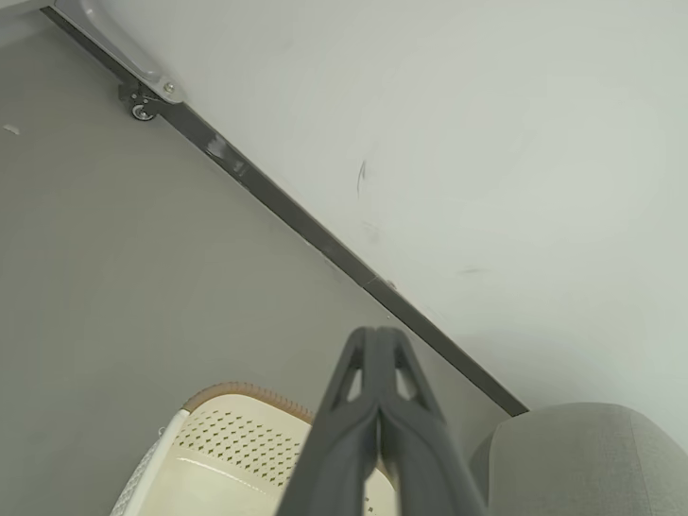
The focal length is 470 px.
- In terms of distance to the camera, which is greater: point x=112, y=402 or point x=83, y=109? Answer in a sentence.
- That's point x=83, y=109.
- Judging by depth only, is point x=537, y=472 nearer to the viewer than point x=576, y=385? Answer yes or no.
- Yes
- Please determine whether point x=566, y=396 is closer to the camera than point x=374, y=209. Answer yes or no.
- No
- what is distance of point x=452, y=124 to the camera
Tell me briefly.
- Roughly 71.4 cm.
